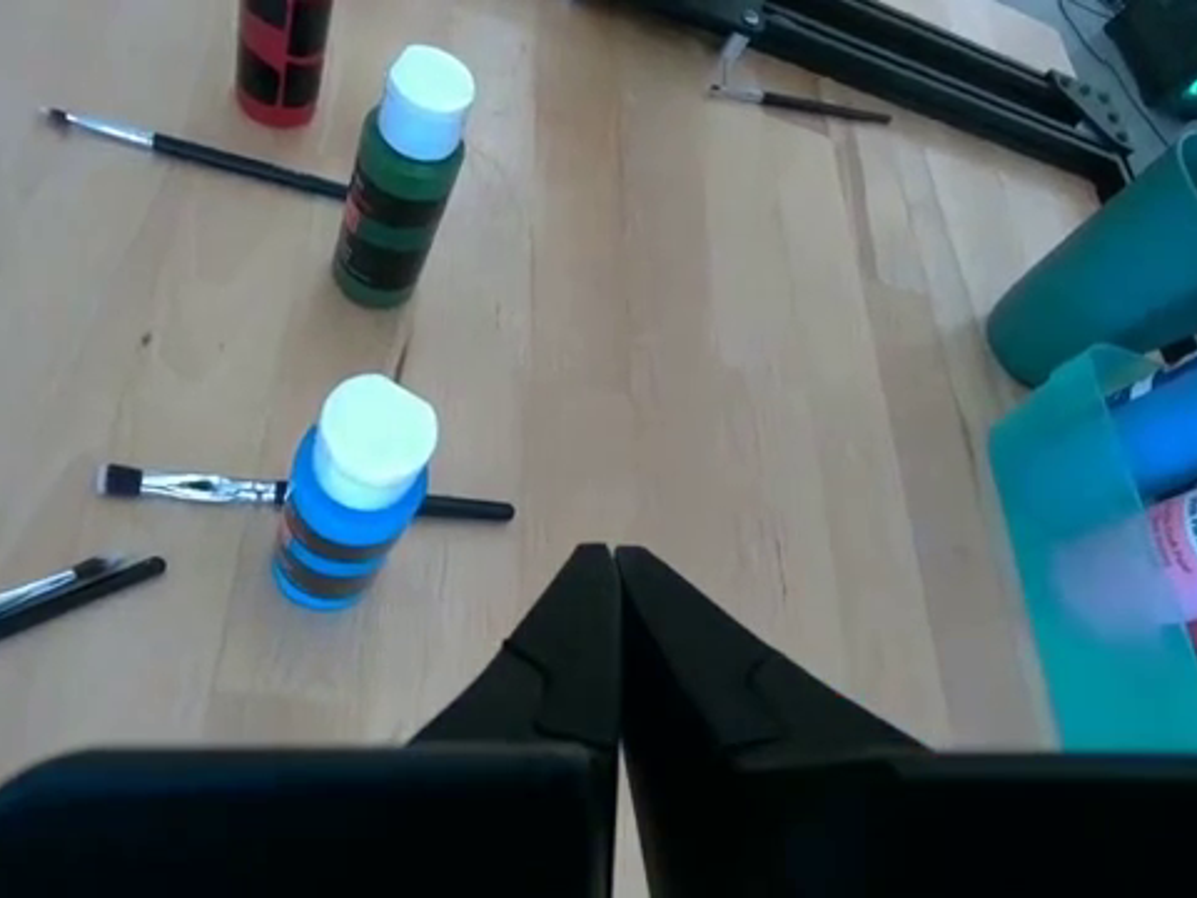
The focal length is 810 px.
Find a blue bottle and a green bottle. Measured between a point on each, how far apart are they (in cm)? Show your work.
Blue bottle: at (347, 500), depth ≈ 18.9 cm
Green bottle: at (395, 185), depth ≈ 26.1 cm
Offset in the image plane ≈ 9.7 cm
Depth offset = 26.1 − 18.9 = 7.2 cm
Straight-line distance = √(offset in the image plane² + depth offset²) = √(9.7² + 7.2²) = 12.1 cm
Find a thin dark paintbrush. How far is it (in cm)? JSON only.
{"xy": [198, 487], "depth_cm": 26.1}
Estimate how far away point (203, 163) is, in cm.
31.8
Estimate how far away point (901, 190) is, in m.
0.490
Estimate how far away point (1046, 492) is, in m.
0.370
